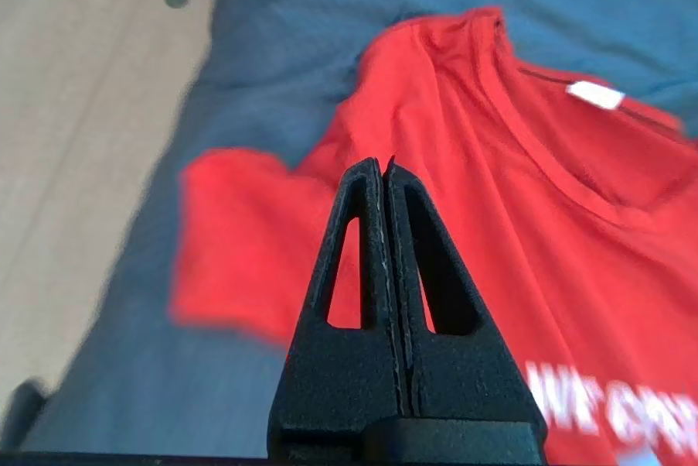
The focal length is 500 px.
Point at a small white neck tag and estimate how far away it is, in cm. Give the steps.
Location: (596, 96)
Edges: (567, 85), (620, 103)
Span in the image = √((620 - 567)² + (103 - 85)²) = 56 px
Physical span ≈ 3.5 cm
Distance = focal length · physical span / span in the image = 500 · 3.5 / 56 = 31.2 cm
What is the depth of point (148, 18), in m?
1.006
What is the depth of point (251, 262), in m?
0.267
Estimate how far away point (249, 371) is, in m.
0.263
